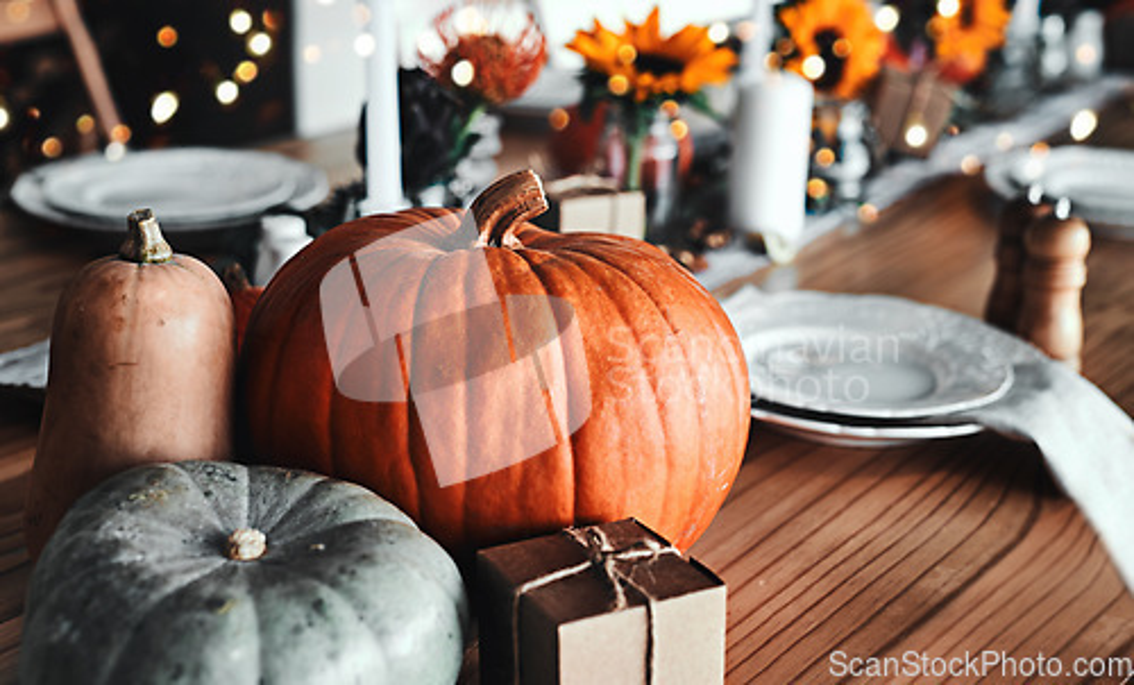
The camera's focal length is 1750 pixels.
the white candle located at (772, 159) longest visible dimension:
0.15 meters.
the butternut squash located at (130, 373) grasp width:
0.10 meters.
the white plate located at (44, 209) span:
0.26 meters.
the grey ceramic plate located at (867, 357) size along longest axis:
0.19 meters.
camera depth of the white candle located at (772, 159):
1.49 meters.
